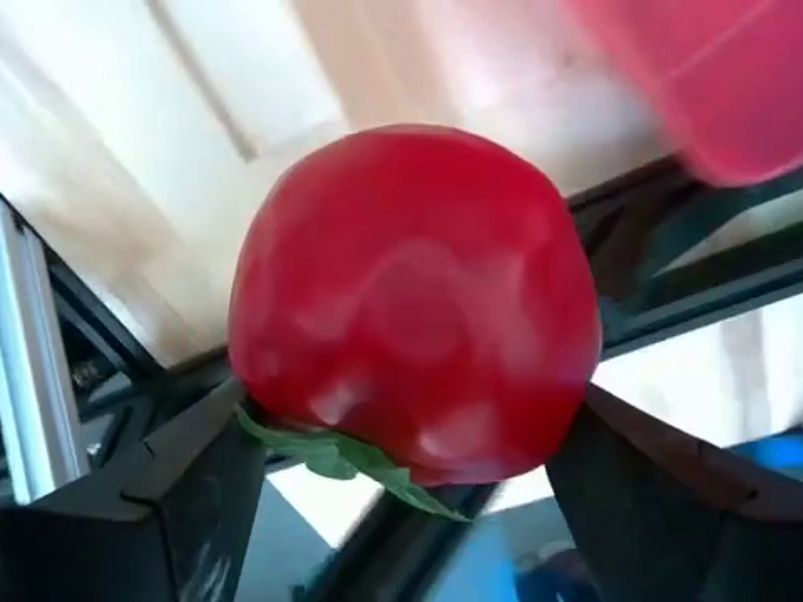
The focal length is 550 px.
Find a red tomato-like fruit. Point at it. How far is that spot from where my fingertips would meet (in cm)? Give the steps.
Where the fingertips would meet: at (406, 398), depth ≈ 10.9 cm
Red tomato-like fruit: at (414, 301), depth ≈ 8.2 cm
Forward = object depth − fingertip depth = 8.2 − 10.9 = -2.7 cm
Right of the fingertips ≈ -0.2 cm
Down from the fingertips ≈ -1.9 cm
Distance = √(forward² + right² + down²) = √((-2.7)² + (-0.2)² + (-1.9)²) = 3.3 cm
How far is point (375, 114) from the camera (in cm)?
20.7
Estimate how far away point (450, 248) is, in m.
0.080
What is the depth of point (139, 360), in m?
0.275
